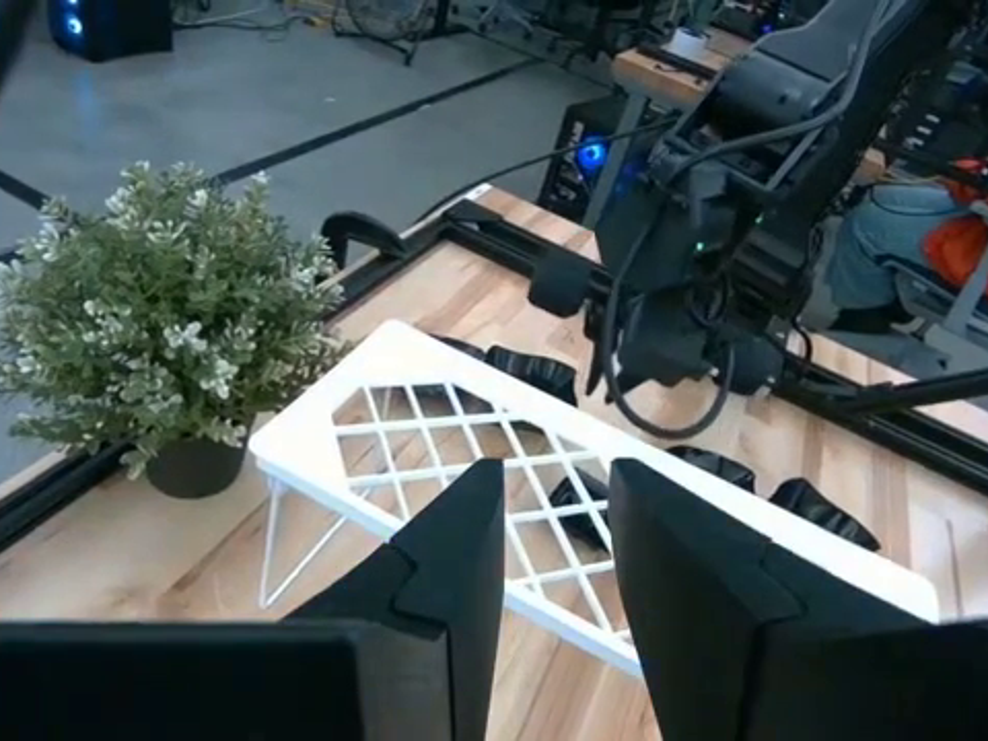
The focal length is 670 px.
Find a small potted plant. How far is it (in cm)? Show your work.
Position in the image: (159, 307)
Edges: (52, 442), (267, 192)
Size in pixels = √((267 − 52)² + (442 − 192)²) = 330 px
Physical size ≈ 18.1 cm
Depth = focal length × physical size ÷ size in pixels = 670 × 18.1 ÷ 330 = 36.7 cm
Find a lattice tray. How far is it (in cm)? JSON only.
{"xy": [398, 398], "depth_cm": 40.6}
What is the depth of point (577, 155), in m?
2.522
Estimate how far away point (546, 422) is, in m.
0.400
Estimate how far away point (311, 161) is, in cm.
276.6
